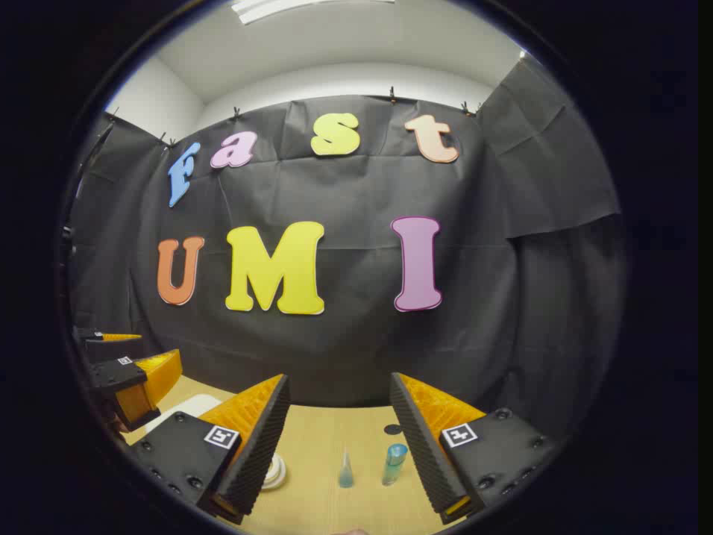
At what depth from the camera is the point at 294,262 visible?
71.6 cm

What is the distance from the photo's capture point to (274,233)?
28.62 inches

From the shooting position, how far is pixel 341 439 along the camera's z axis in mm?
492

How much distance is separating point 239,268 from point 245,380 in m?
0.46

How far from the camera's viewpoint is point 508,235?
793 mm

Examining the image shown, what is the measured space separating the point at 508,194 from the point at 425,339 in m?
0.74

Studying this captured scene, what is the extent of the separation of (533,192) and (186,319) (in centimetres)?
147.9

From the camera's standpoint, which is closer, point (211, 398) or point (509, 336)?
point (211, 398)

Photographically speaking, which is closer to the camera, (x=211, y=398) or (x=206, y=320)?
(x=211, y=398)

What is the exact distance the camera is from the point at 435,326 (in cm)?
71.2

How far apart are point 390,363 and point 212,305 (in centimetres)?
66.6

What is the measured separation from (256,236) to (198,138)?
0.81 metres

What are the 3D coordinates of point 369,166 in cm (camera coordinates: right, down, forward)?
(5.0, -40.9, 76.1)

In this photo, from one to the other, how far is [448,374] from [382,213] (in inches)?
26.39

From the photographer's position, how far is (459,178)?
0.74 meters

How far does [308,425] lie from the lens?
21.72 inches

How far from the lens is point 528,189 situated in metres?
0.69

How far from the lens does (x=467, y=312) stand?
73.0 centimetres

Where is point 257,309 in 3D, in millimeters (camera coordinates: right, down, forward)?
(-321, 154, 704)

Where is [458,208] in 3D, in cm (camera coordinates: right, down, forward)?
(35.6, -23.3, 73.9)
